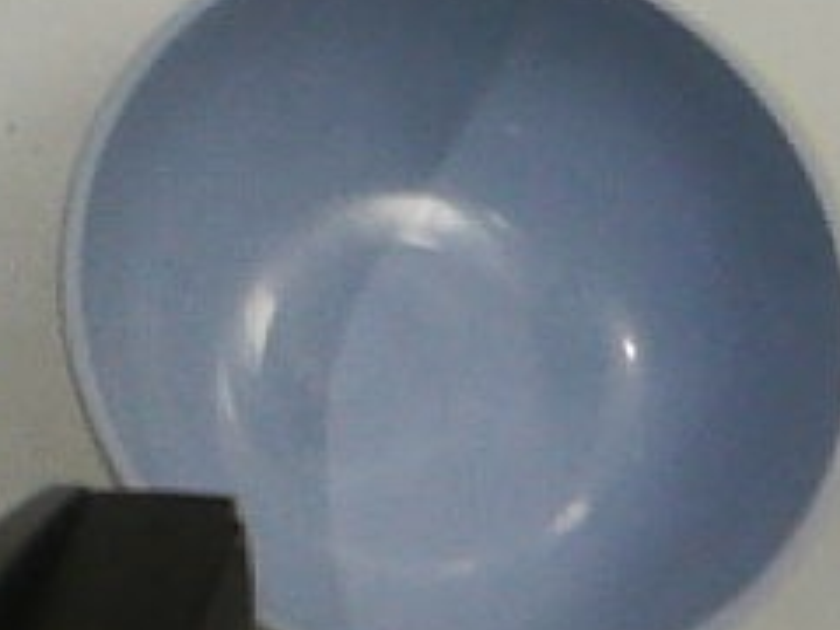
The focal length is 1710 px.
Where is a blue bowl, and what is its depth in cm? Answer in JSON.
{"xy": [460, 267], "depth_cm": 34.1}
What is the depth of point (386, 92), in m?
0.33
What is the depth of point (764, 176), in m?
0.32
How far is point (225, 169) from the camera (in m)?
0.31
